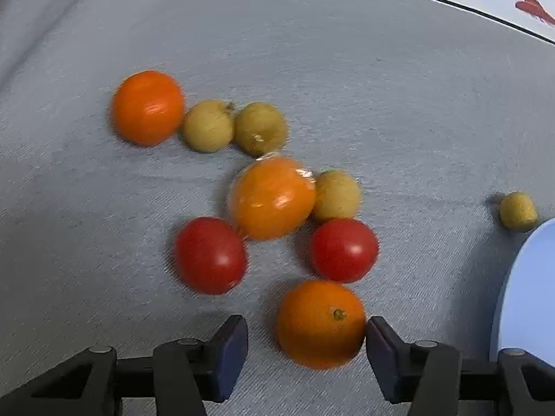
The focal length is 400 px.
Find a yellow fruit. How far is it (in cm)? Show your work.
Location: (339, 194)
Edge pixels: (316, 195), (361, 195)
Size in the image = 361 − 316 = 45 px
Physical size ≈ 2.3 cm
Distance = focal length × physical size / size in the image = 400 × 2.3 / 45 = 20.4 cm
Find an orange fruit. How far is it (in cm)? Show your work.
Location: (321, 316)
Edge pixels: (317, 369), (324, 281)
Size in the image = √((324 − 317)² + (369 − 281)²) = 88 px
Physical size ≈ 3.5 cm
Distance = focal length × physical size / size in the image = 400 × 3.5 / 88 = 15.9 cm
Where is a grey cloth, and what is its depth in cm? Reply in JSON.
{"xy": [29, 228], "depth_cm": 16.1}
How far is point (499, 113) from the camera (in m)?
0.285
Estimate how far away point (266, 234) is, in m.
0.182
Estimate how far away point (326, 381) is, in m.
0.177
